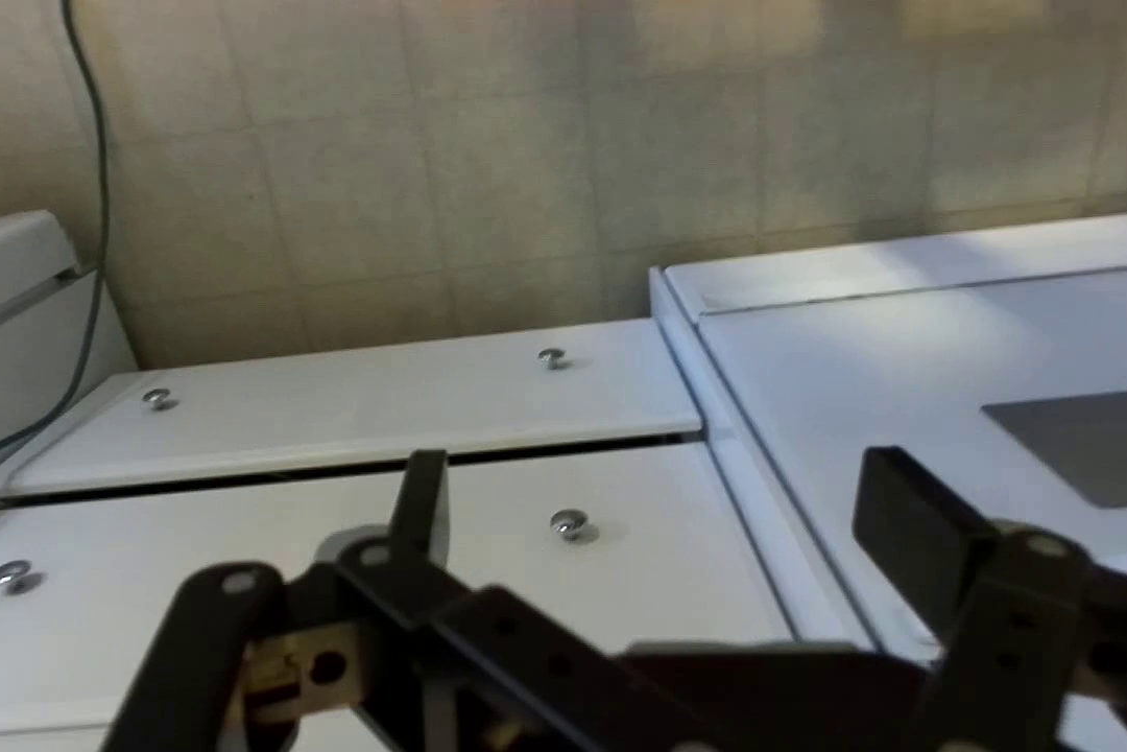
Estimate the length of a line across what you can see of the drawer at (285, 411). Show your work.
True size ≈ 71.9 cm
Endpoints: (46, 435), (679, 374)
Size in pixels = √((679 − 46)² + (435 − 374)²) = 636 px
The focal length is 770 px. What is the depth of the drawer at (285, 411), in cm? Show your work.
Depth = focal length × true size ÷ size in pixels = 770 × 71.9 ÷ 636 = 87.0 cm
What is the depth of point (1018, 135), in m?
1.019
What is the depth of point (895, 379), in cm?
66.9
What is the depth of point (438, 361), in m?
0.943
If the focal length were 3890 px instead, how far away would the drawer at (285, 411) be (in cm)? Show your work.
Depth = focal length × true size ÷ size in pixels = 3890 × 71.9 ÷ 636 = 439.8 cm
